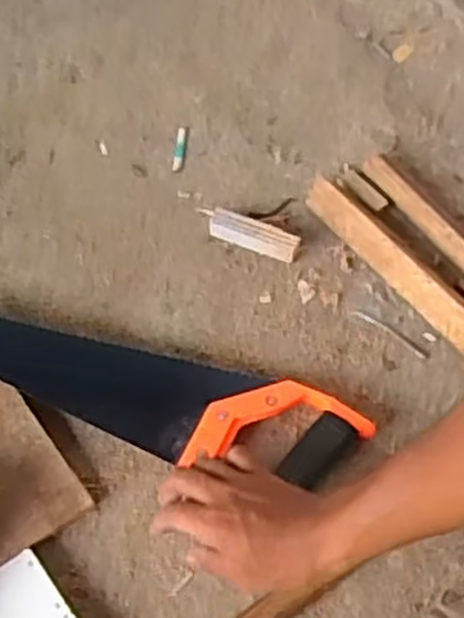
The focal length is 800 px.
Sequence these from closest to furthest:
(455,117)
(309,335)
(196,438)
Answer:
(196,438) < (309,335) < (455,117)

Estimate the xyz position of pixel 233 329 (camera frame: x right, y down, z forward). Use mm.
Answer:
(1, 21, 735)

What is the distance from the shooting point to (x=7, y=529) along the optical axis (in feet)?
2.036

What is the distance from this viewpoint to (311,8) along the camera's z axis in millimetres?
920

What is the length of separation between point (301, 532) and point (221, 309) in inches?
10.67

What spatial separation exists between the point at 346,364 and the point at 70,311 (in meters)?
0.254

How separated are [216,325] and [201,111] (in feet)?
0.798

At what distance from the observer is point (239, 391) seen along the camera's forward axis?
2.250ft

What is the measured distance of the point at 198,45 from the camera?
0.894 m

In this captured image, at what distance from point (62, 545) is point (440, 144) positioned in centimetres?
53.8

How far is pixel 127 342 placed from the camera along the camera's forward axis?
2.374 feet

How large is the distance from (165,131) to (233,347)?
0.246 meters

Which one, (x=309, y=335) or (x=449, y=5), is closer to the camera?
(x=309, y=335)

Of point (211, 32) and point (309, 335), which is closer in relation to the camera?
point (309, 335)

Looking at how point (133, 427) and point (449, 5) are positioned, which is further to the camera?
point (449, 5)

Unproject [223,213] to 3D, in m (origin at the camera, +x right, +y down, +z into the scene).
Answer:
(-0.009, -0.084, 0.764)

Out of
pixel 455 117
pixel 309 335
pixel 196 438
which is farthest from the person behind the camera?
pixel 455 117

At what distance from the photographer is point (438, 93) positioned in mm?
872

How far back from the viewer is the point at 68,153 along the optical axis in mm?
820

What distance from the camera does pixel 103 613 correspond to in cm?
61.2

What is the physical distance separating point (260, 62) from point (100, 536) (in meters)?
0.521

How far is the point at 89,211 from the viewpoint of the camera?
0.785m

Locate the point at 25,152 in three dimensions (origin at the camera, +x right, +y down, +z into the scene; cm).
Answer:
(-20.4, -15.0, 81.8)
